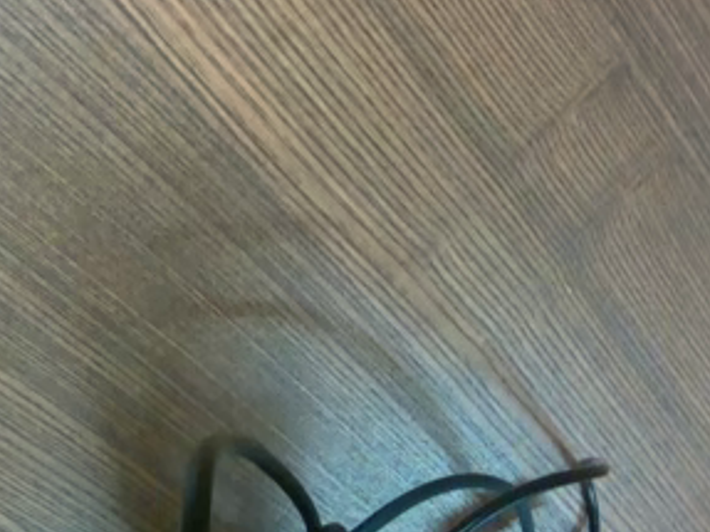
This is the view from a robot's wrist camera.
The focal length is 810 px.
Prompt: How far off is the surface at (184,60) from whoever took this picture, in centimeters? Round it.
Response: around 20 cm

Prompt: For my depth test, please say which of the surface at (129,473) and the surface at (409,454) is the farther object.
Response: the surface at (409,454)

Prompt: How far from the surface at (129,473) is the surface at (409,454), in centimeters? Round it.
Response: around 9 cm

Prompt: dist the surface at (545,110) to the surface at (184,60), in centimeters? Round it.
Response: around 11 cm

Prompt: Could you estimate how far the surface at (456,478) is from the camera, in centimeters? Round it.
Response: around 28 cm

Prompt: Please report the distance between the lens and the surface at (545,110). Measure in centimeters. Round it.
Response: around 25 cm

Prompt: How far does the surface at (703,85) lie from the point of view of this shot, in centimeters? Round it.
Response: around 27 cm

